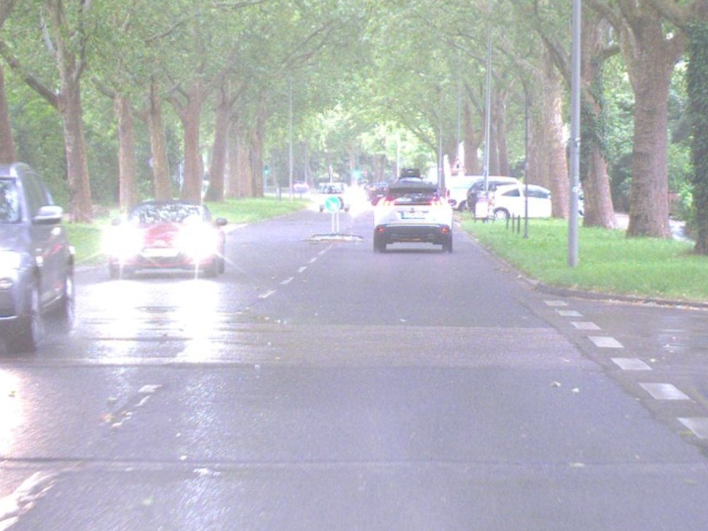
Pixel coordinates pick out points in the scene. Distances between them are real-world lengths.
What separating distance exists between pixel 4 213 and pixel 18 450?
9342 millimetres

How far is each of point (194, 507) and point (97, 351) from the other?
10620 millimetres

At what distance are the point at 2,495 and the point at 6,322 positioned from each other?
11.3 meters

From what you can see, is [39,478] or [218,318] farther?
[218,318]

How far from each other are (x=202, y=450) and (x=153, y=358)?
23.3 feet

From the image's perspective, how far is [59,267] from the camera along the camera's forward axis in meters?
24.5

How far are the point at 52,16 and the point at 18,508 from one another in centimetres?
6421

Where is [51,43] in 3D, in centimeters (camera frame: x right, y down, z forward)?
(-824, -602, 7574)

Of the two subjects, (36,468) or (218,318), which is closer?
(36,468)

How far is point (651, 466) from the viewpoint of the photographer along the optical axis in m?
14.8

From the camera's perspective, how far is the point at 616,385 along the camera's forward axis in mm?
20241

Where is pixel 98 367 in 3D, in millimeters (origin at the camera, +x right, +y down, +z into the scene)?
(-1949, 775, 21214)

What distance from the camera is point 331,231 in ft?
242

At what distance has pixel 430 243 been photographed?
6136 cm

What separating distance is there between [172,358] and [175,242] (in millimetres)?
22298

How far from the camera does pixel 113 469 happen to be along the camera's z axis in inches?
559

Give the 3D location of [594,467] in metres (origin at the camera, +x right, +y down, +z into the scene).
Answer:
(1.27, 1.07, 14.63)

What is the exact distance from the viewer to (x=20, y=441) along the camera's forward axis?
1563cm

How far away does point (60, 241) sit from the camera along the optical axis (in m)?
24.2

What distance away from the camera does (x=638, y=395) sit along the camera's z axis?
767 inches
